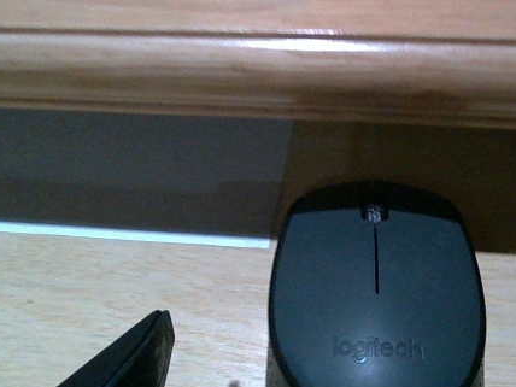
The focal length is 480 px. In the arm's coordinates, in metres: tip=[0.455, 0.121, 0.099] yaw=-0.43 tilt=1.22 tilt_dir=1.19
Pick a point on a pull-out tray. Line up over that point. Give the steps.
Pull-out tray: pixel (52, 297)
Where the gripper would land: (357, 362)
Offset right in the picture ~ -0.103 m
Offset up in the picture ~ 0.034 m
Picture right, in the arm's axes = (cos(yaw), sin(yaw)) = (cos(-0.43), sin(-0.43)) = (0.909, -0.417)
Picture up, in the arm's axes = (-sin(yaw), cos(yaw)) = (0.417, 0.909)
Move = offset right * picture right + offset up * picture up = -0.103 * (0.909, -0.417) + 0.034 * (0.417, 0.909) = (-0.079, 0.074) m
New position = tip + move = (0.455, 0.121) + (-0.079, 0.074) = (0.376, 0.195) m
Length of the move = sqrt((-0.079)**2 + 0.074**2) = 0.108 m
Lined up already (within 0.02 m)? 0.108 >= 0.02, so no
